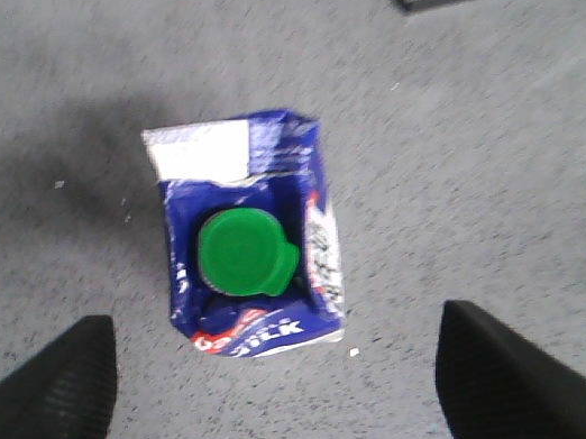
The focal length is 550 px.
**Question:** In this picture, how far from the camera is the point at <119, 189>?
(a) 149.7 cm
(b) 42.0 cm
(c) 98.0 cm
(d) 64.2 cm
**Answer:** (b) 42.0 cm

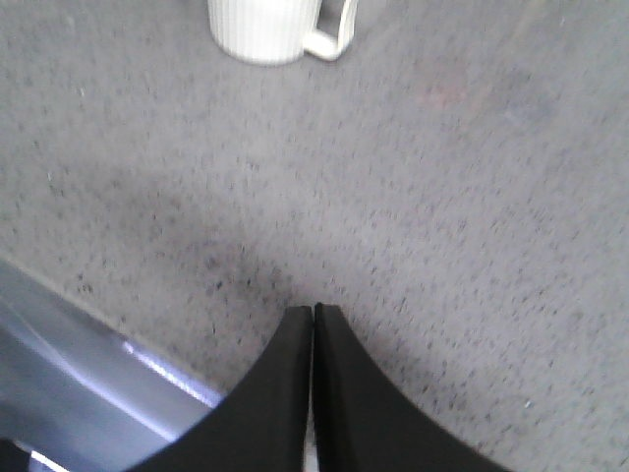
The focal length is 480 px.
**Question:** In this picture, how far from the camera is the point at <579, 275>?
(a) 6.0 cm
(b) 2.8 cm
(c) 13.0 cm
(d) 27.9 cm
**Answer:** (d) 27.9 cm

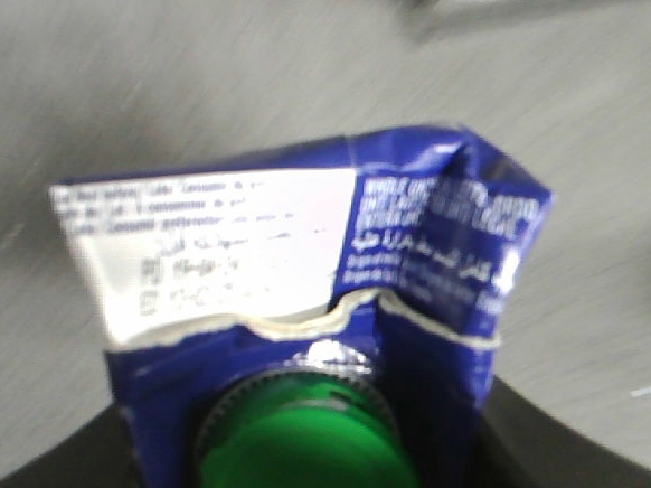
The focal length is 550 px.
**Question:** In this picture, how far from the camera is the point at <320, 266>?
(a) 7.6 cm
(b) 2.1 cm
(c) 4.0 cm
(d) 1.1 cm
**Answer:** (a) 7.6 cm

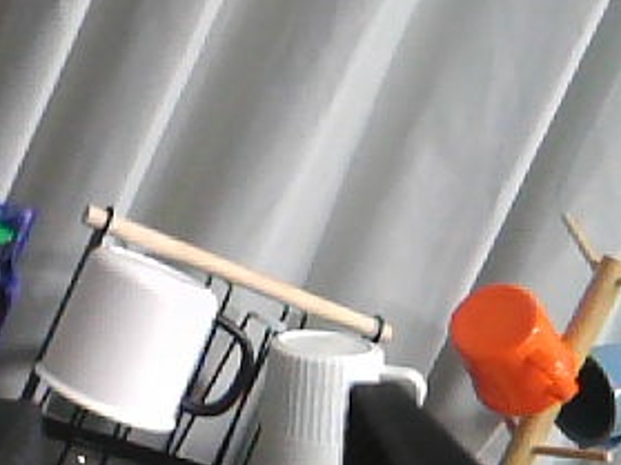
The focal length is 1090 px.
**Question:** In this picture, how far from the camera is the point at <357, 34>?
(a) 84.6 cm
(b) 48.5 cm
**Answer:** (a) 84.6 cm

